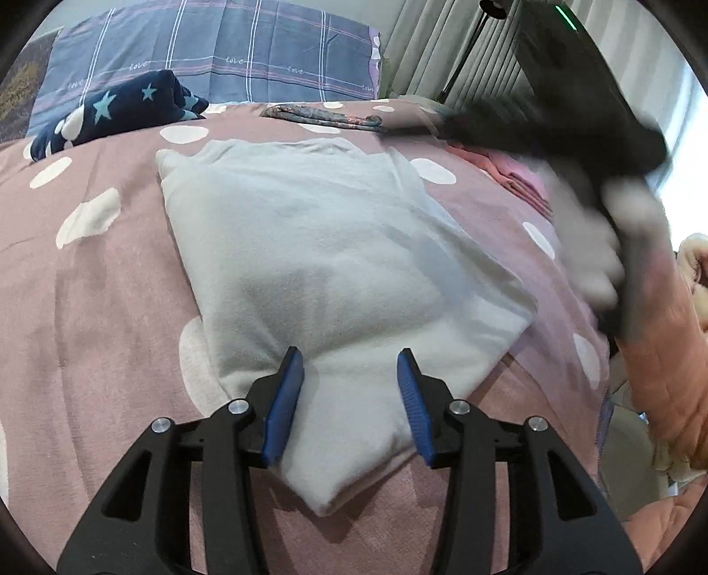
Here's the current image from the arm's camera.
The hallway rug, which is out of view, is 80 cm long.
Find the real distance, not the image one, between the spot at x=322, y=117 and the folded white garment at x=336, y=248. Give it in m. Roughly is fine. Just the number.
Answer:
0.34
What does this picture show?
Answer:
A gripper's two jaws are at a pale cloth lying on a pink spotted sheet, with a blurry black device held up on the right.
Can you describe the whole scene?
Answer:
A pale grey-white cloth is spread on a pink sheet with white spots, and black jaws with blue pads are at its near edge. Behind it are a dark blue cloth with stars, a blue striped fabric and some other folded cloths. On the right, someone in an orange sleeve holds a blurry black device, with pale curtains in the background.
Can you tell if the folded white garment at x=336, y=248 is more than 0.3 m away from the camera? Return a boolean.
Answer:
False
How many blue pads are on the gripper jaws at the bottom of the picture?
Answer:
Two blue pads
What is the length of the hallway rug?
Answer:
The hallway rug is 80 cm long.
